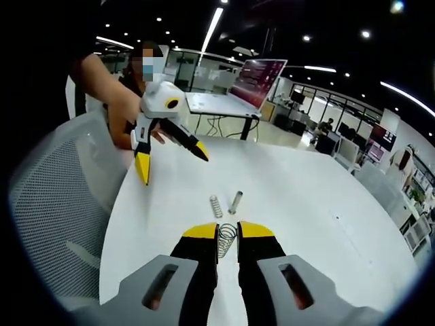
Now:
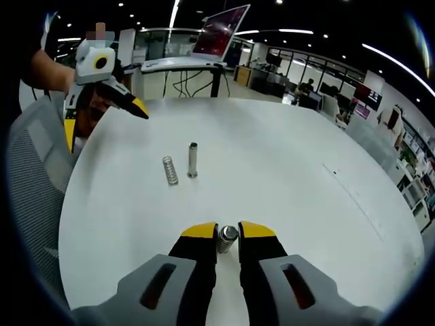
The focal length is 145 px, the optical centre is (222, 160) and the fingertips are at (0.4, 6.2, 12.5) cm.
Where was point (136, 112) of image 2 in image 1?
[198, 153]
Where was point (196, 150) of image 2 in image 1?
[241, 197]
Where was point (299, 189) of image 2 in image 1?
[307, 230]
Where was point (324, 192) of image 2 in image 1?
[326, 234]
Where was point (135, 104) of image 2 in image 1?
[198, 147]
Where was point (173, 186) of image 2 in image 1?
[218, 218]
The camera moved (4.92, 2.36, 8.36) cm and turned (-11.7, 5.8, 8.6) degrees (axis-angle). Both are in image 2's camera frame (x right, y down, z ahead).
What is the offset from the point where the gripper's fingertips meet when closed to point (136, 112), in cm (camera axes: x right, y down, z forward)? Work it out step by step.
In image 1: (198, 153)
Lens distortion: too large to triangulate
Depth by eye ≈ 22.2 cm
Right of the camera ≈ -16.0 cm
Down from the camera ≈ -9.0 cm
Offset = (right, down, depth) - fingertips = (-16.0, -9.0, 22.2) - (0.4, 6.2, 12.5) = (-16.4, -15.2, 9.7) cm
Between the fingers? no
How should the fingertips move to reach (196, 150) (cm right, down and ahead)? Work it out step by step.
In image 1: (241, 197)
Lens distortion: small
Without the rotation = (241, 197) rotated by (11.7, -5.8, -8.6) degrees = (229, 164)
Disparity in x = 229 - 196 = 33 px
Pixels from centre = 229 - 222 = 7 px
Depth = (focal length * move right - pixels from centre * move ahead) / disparity = (145 * 4.92 - 7 * 8.36) / 33 = (713.4 - 58.52) / 33 = 654.88 / 33 = 19.8 cm
Right of the camera = (x - centre x) * depth / focal length = (196 - 222) * 19.8 / 145 = -3.6 cm
Down from the camera = (y - centre y) * depth / focal length = (150 - 160) * 19.8 / 145 = -1.4 cm
Offset = (right, down, depth) - fingertips = (-3.6, -1.4, 19.8) - (0.4, 6.2, 12.5) = (-4.0, -7.6, 7.3) cm
Between the fingers? no
